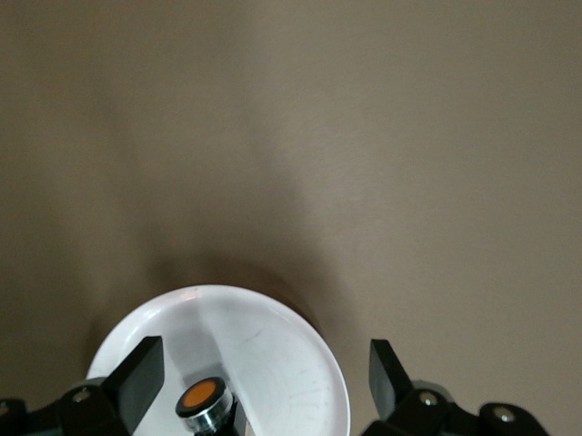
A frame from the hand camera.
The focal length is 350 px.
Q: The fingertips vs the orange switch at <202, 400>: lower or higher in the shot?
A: In the shot, the fingertips appear higher than the orange switch at <202, 400>.
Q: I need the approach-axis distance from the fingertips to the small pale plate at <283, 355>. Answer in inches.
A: 3.3 inches from the fingertips.
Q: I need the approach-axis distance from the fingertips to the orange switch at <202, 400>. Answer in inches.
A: 2.1 inches from the fingertips.
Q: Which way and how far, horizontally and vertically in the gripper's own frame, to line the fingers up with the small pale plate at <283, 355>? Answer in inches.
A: The gripper should go 0.2 inches right and 1.9 inches down.
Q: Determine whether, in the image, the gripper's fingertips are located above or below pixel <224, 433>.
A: The gripper's fingertips appear above pixel <224, 433> in the image.
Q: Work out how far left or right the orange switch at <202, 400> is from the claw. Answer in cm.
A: 4.7 centimetres left, approximately.
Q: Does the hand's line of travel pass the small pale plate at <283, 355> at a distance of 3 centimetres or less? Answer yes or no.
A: no
